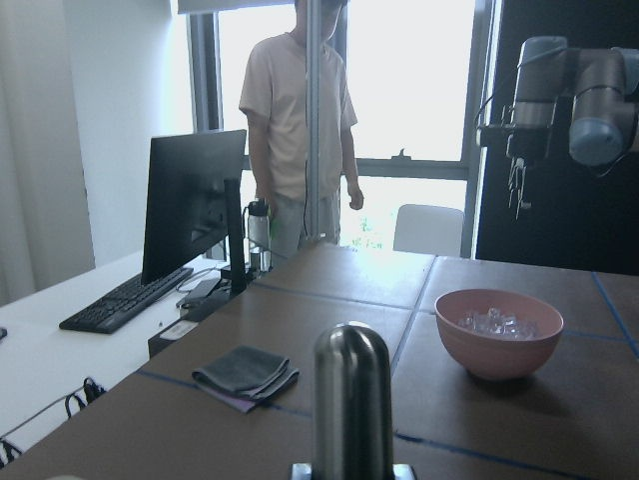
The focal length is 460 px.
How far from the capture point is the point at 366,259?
1.017 metres

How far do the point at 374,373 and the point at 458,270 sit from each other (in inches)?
35.49

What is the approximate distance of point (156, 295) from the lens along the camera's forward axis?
1027 mm

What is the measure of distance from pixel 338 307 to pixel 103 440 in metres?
0.437

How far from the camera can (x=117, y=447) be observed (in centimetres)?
51.8

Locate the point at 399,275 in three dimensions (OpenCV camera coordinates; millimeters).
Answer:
(165, 68, 960)

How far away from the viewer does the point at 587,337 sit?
755 millimetres

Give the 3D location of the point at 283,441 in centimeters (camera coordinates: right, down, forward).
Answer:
(-4.2, 22.8, 53.3)

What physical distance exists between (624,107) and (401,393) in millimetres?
557

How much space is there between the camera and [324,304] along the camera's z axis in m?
0.856

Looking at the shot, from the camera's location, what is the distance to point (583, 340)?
2.442ft

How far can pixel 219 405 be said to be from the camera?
58.7 cm

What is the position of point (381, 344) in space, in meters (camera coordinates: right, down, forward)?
(0.017, 0.029, 0.131)

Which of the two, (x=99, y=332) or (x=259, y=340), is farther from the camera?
(x=99, y=332)

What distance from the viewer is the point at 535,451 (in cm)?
52.6

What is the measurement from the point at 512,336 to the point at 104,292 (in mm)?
840

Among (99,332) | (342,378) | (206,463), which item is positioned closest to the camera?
(342,378)

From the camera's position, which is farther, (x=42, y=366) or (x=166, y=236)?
(x=166, y=236)

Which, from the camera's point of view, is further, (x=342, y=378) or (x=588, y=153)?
(x=588, y=153)

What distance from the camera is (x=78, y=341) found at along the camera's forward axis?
0.886 m

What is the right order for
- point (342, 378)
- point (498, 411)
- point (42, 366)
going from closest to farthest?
point (342, 378) < point (498, 411) < point (42, 366)

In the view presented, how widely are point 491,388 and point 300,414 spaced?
0.261 metres

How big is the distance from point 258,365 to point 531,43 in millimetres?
714
